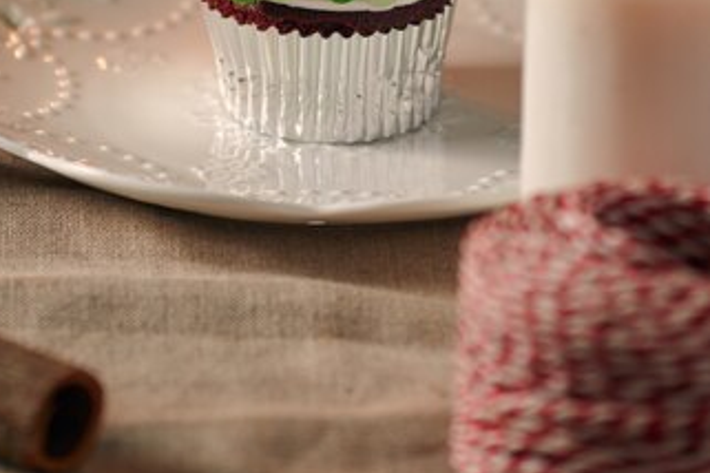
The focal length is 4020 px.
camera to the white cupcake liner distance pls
About 1.059 meters.
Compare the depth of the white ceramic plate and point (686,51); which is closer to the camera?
Closer: point (686,51)
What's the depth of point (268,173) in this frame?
1.047 meters from the camera.
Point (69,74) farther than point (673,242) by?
by 0.182 meters
